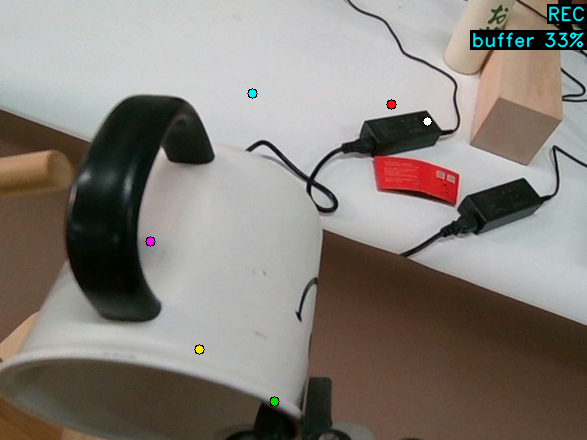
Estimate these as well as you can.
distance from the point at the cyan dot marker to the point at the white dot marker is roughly 25.0 cm
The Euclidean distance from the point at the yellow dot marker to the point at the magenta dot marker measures 3.1 cm.
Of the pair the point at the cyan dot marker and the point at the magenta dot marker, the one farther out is the point at the cyan dot marker.
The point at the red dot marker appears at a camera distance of 70.5 cm.
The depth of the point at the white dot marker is 65.1 cm.
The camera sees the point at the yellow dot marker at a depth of 11.2 cm.
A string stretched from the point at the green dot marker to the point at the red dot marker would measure 64.3 cm.
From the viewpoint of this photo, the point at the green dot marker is 12.2 cm away.
